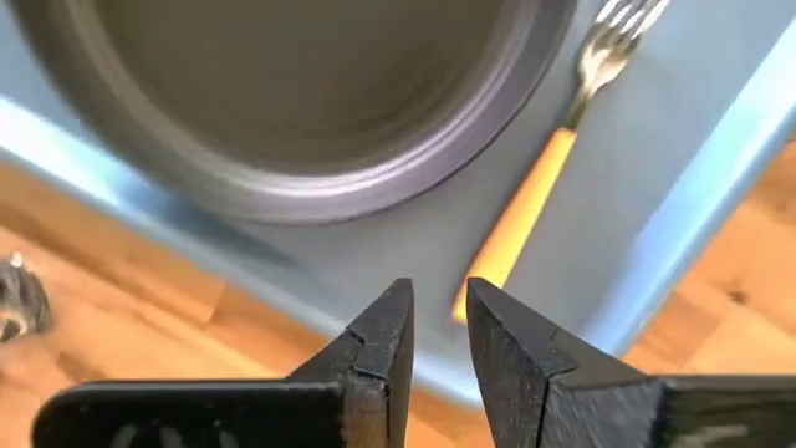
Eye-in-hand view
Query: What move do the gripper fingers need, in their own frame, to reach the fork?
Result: 0.090 m to the right, 0.063 m up and 0.121 m forward.
